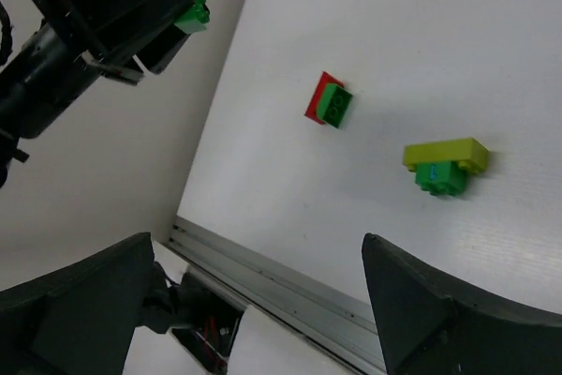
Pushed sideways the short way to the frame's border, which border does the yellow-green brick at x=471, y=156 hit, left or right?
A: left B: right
B

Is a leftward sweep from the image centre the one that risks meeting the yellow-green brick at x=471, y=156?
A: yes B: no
B

